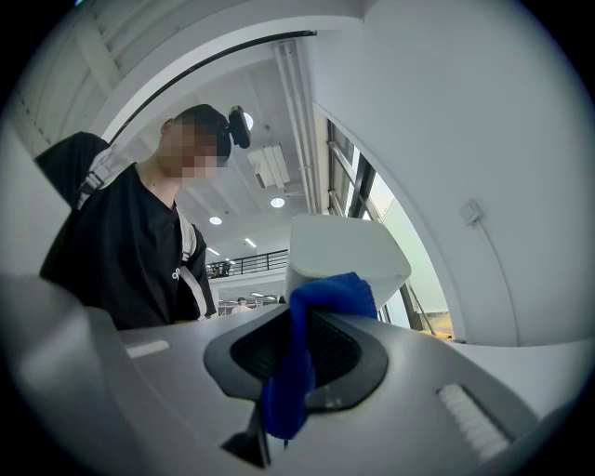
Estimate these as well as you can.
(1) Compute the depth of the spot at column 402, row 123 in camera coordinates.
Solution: 57.7 centimeters
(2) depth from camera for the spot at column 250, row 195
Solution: 492.3 centimeters
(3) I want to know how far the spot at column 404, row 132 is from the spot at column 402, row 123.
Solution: 6.0 centimeters
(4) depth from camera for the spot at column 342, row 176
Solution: 327.2 centimeters
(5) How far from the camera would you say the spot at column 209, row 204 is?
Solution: 482.9 centimeters
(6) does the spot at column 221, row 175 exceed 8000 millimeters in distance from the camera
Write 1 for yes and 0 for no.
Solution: 0
